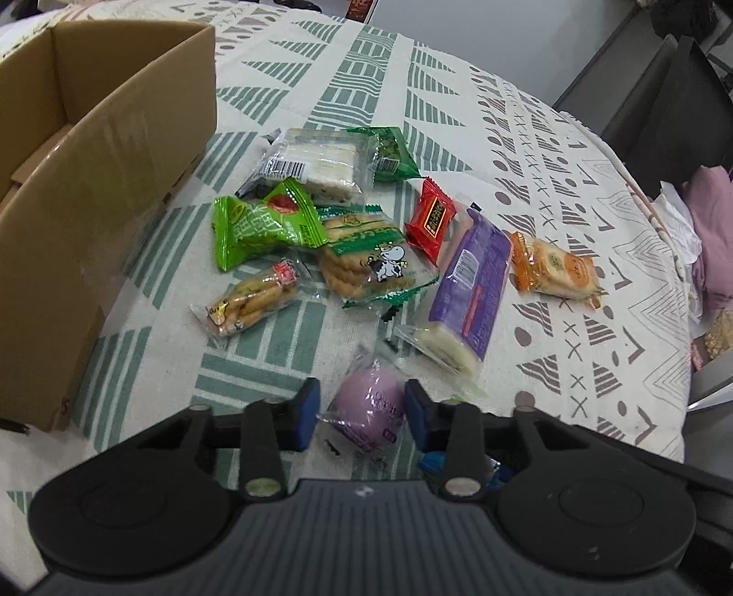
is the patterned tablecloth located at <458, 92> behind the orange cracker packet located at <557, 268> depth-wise yep
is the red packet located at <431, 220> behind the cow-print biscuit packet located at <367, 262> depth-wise yep
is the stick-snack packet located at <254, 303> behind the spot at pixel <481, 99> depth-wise nope
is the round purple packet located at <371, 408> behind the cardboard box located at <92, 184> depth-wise yep
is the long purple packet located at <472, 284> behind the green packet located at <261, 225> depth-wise yep
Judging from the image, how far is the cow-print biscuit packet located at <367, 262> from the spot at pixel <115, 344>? 13.0cm
